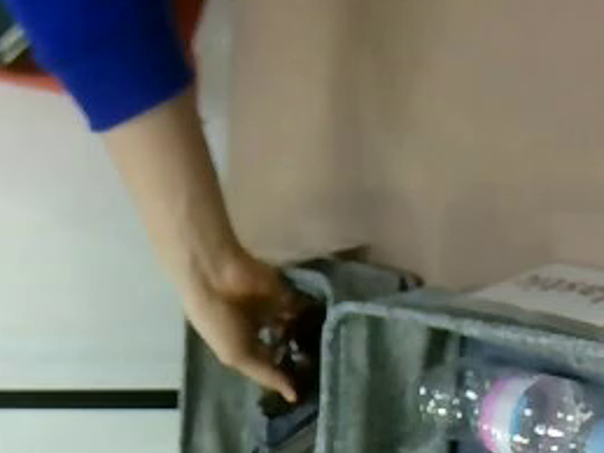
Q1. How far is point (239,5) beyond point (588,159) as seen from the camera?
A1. 478 millimeters

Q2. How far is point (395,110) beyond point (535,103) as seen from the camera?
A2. 146 millimeters

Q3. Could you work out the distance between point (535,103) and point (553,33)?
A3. 48 millimeters

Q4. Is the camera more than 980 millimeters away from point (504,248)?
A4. no

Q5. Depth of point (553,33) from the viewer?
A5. 527 millimeters

